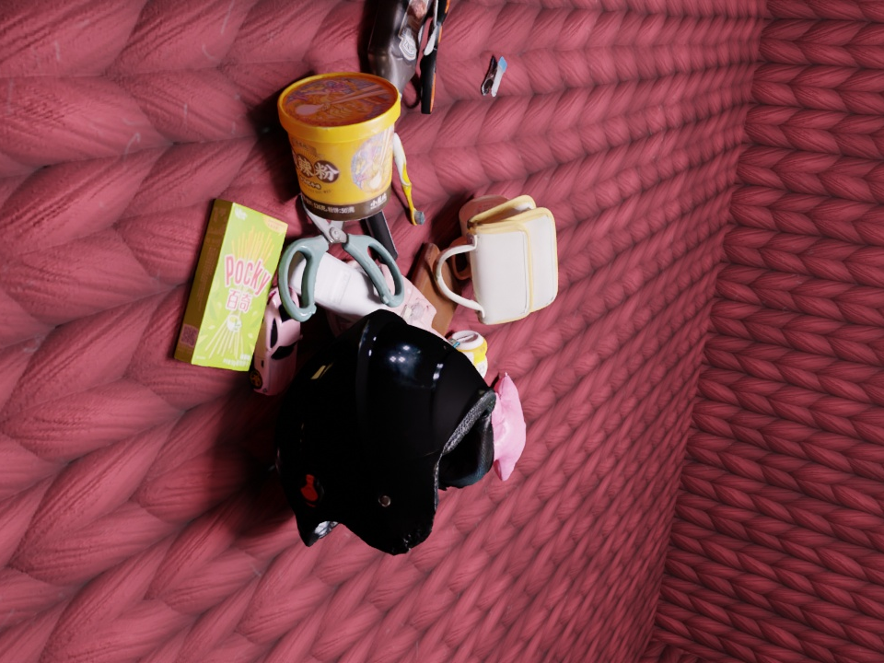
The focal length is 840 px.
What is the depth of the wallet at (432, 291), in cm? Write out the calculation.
Edge pixels: (425, 242), (443, 336)
Real span ~ 13.0 cm
Apparent span = sqrt((443 - 425)**2 + (336 - 242)**2) = 96 px
Depth = focal length * real span / apparent span = 840 * 13.0 / 96 = 113.8 cm
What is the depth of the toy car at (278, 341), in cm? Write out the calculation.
Edge pixels: (278, 290), (254, 390)
Real span ~ 10.9 cm
Apparent span = sqrt((278 - 254)**2 + (390 - 290)**2) = 103 px
Depth = focal length * real span / apparent span = 840 * 10.9 / 103 = 88.9 cm
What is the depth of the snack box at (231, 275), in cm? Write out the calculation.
Edge pixels: (254, 209), (210, 367)
Real span ~ 15.9 cm
Apparent span = sqrt((254 - 210)**2 + (367 - 209)**2) = 164 px
Depth = focal length * real span / apparent span = 840 * 15.9 / 164 = 81.4 cm
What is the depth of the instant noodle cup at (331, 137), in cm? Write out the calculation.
Edge pixels: (338, 72), (338, 220)
Real span ~ 14.9 cm
Apparent span = 220 - 72 = 148 px
Depth = focal length * real span / apparent span = 840 * 14.9 / 148 = 84.6 cm
